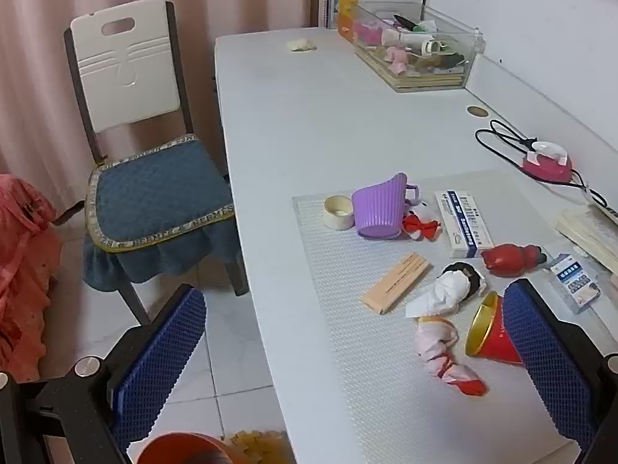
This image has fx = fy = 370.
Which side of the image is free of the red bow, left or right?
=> left
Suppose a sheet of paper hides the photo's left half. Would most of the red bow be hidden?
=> no
